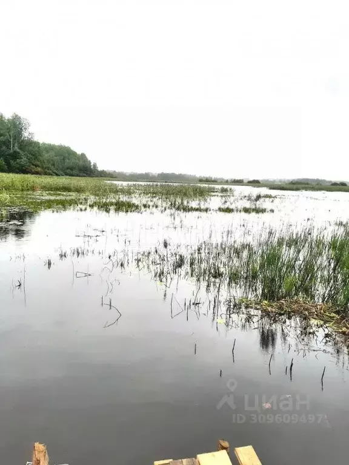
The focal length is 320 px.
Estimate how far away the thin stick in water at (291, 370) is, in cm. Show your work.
Opposite edges: (292, 358), (290, 380)
Actual size ≈ 31.3 cm
Size in the image = √((292 − 290)² + (380 − 358)²) = 22 px
Depth = focal length × actual size ÷ size in the image = 320 × 31.3 ÷ 22 = 455.3 cm
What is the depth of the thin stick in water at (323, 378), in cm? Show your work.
Opposite edges: (325, 366), (322, 390)
Actual size ≈ 33.7 cm
Size in the image = √((325 − 322)² + (390 − 366)²) = 24 px
Depth = focal length × actual size ÷ size in the image = 320 × 33.7 ÷ 24 = 449.3 cm
